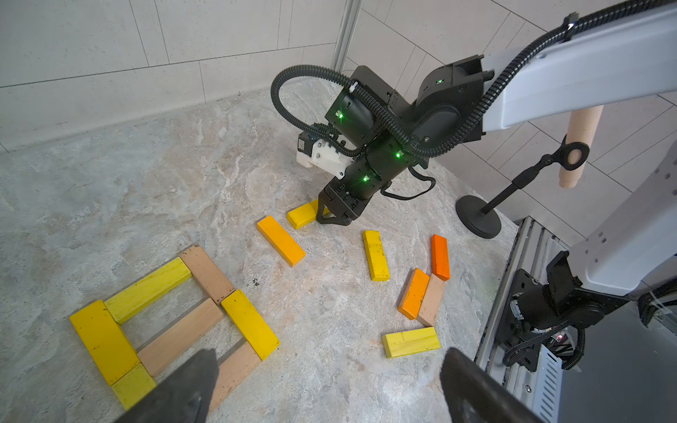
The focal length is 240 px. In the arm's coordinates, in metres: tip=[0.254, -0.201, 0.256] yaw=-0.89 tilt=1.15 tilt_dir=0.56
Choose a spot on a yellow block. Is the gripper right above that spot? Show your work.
Yellow block: pixel (139, 295)
Spot straight below the gripper: (274, 397)
Gap right in the image ≈ -0.177 m
Gap up in the image ≈ 0.092 m
Image right, in the arm's axes = (cos(yaw), sin(yaw)) = (cos(-0.89), sin(-0.89)) = (0.629, -0.777)
Image up, in the arm's axes = (-sin(yaw), cos(yaw)) = (0.777, 0.629)
Move = gap right · image right + gap up · image up = -0.177 · (0.629, -0.777) + 0.092 · (0.777, 0.629) = (-0.040, 0.195) m
Target = tip + move = (0.254, -0.201) + (-0.040, 0.195) = (0.214, -0.006) m
Distance to move = √((-0.040)² + 0.195²) = 0.199 m
Lined up (within 0.02 m)? 0.199 ≥ 0.02, so no
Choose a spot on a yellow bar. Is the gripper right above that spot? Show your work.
Yellow bar: pixel (107, 344)
Spot straight below the gripper: (274, 397)
Gap right in the image ≈ -0.188 m
Gap up in the image ≈ 0.040 m
Image right, in the arm's axes = (cos(yaw), sin(yaw)) = (cos(-0.89), sin(-0.89)) = (0.629, -0.777)
Image up, in the arm's axes = (-sin(yaw), cos(yaw)) = (0.777, 0.629)
Move = gap right · image right + gap up · image up = -0.188 · (0.629, -0.777) + 0.040 · (0.777, 0.629) = (-0.087, 0.171) m
Target = tip + move = (0.254, -0.201) + (-0.087, 0.171) = (0.167, -0.030) m
Distance to move = √((-0.087)² + 0.171²) = 0.192 m
Lined up (within 0.02 m)? 0.192 ≥ 0.02, so no
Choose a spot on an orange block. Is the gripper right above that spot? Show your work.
Orange block: pixel (417, 284)
Spot straight below the gripper: (274, 397)
Gap right in the image ≈ 0.221 m
Gap up in the image ≈ 0.153 m
Image right, in the arm's axes = (cos(yaw), sin(yaw)) = (cos(-0.89), sin(-0.89)) = (0.629, -0.777)
Image up, in the arm's axes = (-sin(yaw), cos(yaw)) = (0.777, 0.629)
Move = gap right · image right + gap up · image up = 0.221 · (0.629, -0.777) + 0.153 · (0.777, 0.629) = (0.258, -0.075) m
Target = tip + move = (0.254, -0.201) + (0.258, -0.075) = (0.512, -0.276) m
Distance to move = √(0.258² + (-0.075)²) = 0.269 m
Lined up (within 0.02 m)? 0.269 ≥ 0.02, so no
